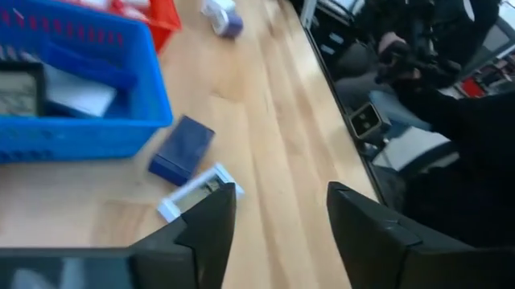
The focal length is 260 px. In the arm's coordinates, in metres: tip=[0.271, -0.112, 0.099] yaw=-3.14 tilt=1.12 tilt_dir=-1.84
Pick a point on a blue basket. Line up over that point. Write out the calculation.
Blue basket: at (102, 35)
Spot straight below the gripper: (194, 264)
Gap right in the image ~ -0.119 m
Gap up in the image ~ 0.152 m
Image right, in the arm's axes = (cos(yaw), sin(yaw)) = (cos(-3.14), sin(-3.14)) = (-1.000, -0.002)
Image up, in the arm's axes = (-sin(yaw), cos(yaw)) = (0.002, -1.000)
Move = gap right * image right + gap up * image up = -0.119 * (-1.000, -0.002) + 0.152 * (0.002, -1.000) = (0.119, -0.152) m
New position = tip + move = (0.271, -0.112) + (0.119, -0.152) = (0.390, -0.264) m
Distance to move = sqrt(0.119**2 + (-0.152)**2) = 0.193 m
Lined up to begin with (within 0.02 m)? 0.193 >= 0.02, so no
